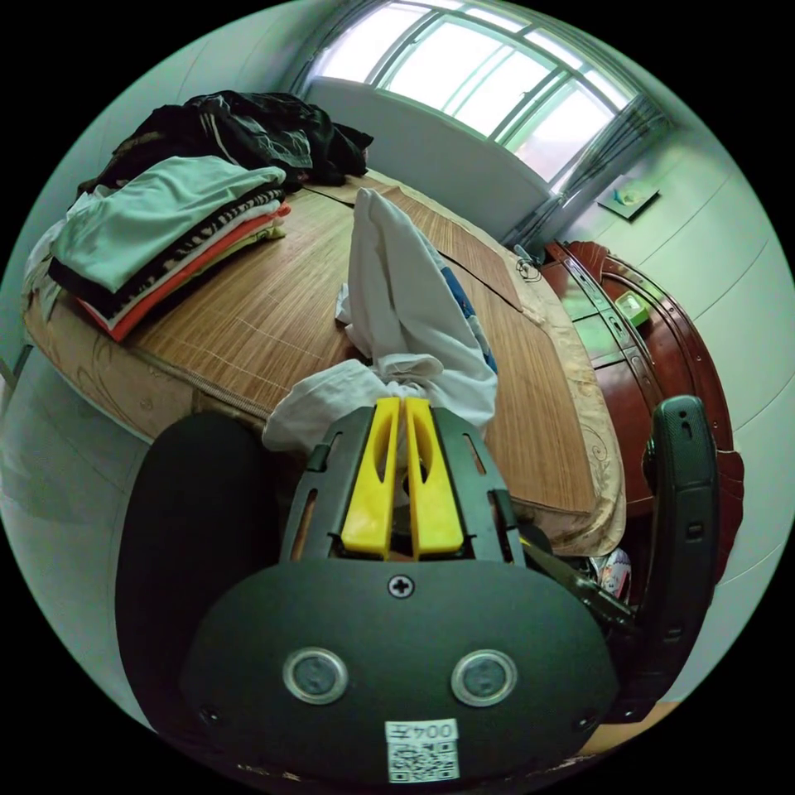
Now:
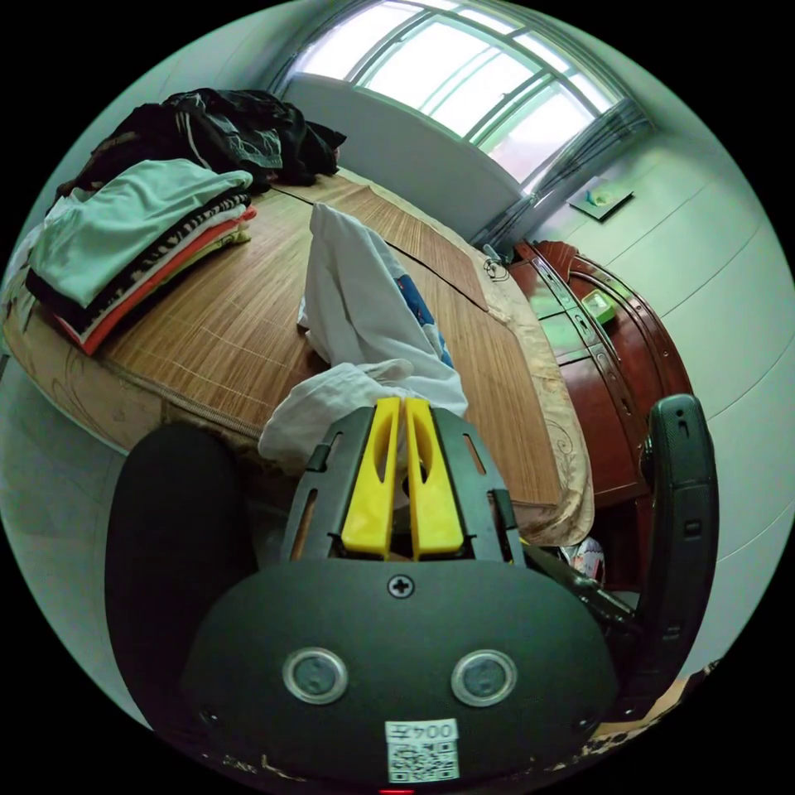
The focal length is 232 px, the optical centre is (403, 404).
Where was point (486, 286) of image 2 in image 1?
[519, 287]
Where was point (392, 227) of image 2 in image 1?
[424, 225]
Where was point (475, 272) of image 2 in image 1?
[508, 272]
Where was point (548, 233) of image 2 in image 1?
[579, 234]
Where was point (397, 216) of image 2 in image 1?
[428, 216]
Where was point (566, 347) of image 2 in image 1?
[600, 350]
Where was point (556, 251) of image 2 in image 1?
[588, 251]
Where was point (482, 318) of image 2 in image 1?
[517, 318]
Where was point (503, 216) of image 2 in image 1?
[532, 216]
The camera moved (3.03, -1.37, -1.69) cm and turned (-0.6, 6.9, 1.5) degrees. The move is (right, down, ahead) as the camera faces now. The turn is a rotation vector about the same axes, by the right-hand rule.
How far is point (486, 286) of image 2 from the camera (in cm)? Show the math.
Match in image 1: (519, 287)
Lens distortion: too large to triangulate
Estimated depth ≈ 177.7 cm
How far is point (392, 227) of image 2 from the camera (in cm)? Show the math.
Match in image 1: (424, 225)
Lens distortion: too large to triangulate
Estimated depth ≈ 129.5 cm
